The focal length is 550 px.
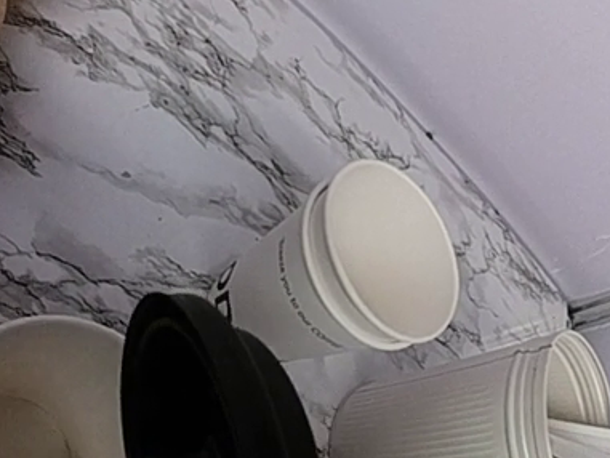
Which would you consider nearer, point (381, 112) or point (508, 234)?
point (381, 112)

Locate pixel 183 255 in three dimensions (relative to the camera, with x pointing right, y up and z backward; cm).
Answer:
(-7.3, -1.6, -32.3)

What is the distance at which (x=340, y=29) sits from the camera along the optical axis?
0.552m

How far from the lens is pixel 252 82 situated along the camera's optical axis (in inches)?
16.70

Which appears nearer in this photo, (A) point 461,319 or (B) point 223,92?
(B) point 223,92

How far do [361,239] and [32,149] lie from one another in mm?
191

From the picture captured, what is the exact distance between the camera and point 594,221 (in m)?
0.610

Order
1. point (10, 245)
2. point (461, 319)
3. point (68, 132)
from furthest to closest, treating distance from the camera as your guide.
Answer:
point (461, 319) > point (68, 132) > point (10, 245)

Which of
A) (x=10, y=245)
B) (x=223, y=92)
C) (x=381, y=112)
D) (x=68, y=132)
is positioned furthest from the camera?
(x=381, y=112)

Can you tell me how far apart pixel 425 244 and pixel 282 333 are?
87 mm

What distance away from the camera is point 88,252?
0.284m

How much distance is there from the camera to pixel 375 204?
0.924 ft

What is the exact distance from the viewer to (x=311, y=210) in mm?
244

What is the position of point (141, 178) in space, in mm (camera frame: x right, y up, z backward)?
(-99, 31, -325)

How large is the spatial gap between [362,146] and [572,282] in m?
0.397

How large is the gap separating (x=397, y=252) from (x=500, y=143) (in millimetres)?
358

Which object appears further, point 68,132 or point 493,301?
point 493,301

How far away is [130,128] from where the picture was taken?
33.3 cm

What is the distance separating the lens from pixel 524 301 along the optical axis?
58.3 centimetres

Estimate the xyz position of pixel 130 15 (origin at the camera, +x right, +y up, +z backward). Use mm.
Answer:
(-125, 157, -369)

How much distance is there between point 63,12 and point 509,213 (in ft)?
1.763

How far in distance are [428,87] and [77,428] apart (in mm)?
480

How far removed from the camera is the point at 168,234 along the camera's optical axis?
323 millimetres
